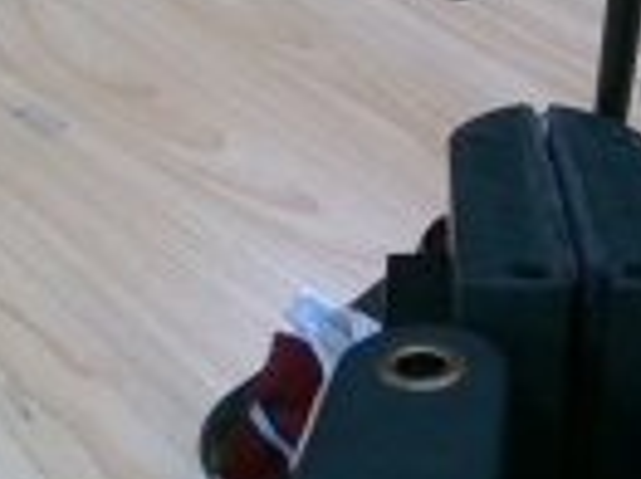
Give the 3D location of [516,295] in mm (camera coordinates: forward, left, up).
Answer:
(81, -15, -4)

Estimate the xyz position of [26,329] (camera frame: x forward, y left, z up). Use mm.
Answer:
(353, 91, -28)

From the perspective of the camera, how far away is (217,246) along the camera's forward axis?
36.9cm

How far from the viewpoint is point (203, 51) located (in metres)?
0.439

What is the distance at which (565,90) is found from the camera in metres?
0.408

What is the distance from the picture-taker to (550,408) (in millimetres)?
82

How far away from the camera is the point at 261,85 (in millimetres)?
422

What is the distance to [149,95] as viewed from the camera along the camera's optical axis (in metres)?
0.423

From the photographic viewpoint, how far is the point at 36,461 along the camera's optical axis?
1.054 feet

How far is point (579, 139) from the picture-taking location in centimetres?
10.7

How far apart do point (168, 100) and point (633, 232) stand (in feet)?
1.147

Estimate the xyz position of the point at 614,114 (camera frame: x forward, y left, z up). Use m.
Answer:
(0.228, -0.065, 0.027)

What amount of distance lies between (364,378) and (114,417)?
26.6 cm

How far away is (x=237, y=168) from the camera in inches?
15.45
